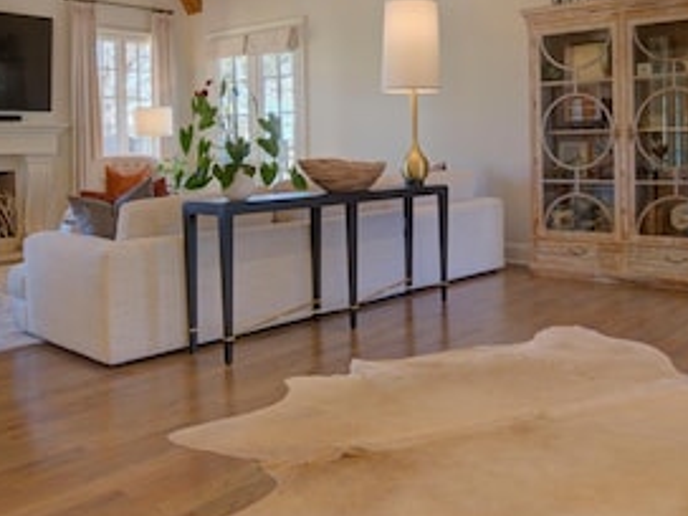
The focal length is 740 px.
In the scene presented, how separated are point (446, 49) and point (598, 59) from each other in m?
1.63

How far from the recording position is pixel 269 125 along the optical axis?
3335mm

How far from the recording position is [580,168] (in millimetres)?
5107

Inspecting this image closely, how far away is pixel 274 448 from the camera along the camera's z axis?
2.45m

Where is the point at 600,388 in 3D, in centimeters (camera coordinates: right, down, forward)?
(99, 48, 294)

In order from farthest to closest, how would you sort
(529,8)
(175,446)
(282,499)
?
1. (529,8)
2. (175,446)
3. (282,499)

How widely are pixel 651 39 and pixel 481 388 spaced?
9.79ft

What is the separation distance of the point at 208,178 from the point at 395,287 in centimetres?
163

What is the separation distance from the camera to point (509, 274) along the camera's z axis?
5497 millimetres

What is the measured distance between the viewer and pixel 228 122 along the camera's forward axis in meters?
8.28

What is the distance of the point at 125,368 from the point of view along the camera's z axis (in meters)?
3.41

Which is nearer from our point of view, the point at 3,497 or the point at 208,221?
the point at 3,497

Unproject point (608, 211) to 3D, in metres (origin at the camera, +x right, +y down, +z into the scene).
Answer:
(1.82, -0.34, 5.04)

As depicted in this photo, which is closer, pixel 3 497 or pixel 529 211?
pixel 3 497

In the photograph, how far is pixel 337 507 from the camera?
2.07 meters

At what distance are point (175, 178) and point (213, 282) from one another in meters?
0.56

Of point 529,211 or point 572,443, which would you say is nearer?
point 572,443

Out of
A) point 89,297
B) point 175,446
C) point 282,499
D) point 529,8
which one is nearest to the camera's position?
point 282,499

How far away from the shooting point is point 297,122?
7.59 meters

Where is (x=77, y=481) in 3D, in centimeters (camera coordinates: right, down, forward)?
(-78, 64, 230)

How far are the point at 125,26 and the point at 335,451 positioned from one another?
270 inches

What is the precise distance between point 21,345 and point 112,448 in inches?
62.3

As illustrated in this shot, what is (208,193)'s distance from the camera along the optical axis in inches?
140
